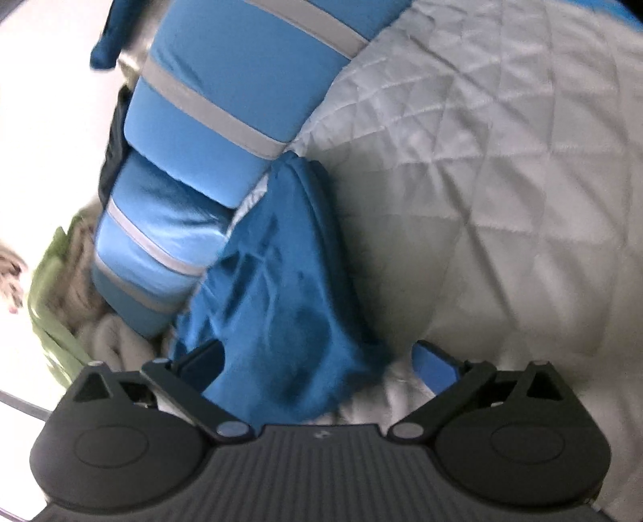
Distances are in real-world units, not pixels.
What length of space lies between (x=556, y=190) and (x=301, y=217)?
0.657ft

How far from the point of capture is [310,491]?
0.133ft

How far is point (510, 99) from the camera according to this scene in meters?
0.13

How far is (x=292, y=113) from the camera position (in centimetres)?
41.2

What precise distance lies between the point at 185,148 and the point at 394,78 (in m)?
0.39

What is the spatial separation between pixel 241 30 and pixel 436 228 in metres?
0.39

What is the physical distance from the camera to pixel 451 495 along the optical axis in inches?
1.45

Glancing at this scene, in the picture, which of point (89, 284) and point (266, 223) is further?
point (89, 284)

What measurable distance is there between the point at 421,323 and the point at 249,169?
43.7 centimetres

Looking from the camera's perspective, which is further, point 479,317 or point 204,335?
point 204,335

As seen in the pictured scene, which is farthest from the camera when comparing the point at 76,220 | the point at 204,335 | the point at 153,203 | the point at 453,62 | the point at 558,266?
the point at 76,220

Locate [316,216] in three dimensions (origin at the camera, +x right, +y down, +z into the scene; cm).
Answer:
(-0.2, -4.5, 24.6)

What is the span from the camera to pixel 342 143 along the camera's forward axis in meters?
0.31

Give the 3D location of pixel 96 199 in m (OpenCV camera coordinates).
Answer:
(-0.890, -0.284, 0.929)

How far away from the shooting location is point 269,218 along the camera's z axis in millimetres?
357

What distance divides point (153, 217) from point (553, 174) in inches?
26.81

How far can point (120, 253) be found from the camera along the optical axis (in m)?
0.66

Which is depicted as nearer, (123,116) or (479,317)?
(479,317)

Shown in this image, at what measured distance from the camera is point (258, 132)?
0.44m

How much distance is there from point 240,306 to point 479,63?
14.42 inches

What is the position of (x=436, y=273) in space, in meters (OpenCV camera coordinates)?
(0.065, 0.001, 0.157)

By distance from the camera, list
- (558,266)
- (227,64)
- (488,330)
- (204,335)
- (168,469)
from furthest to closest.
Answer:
(204,335) → (227,64) → (488,330) → (558,266) → (168,469)

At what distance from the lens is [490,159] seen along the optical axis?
143mm
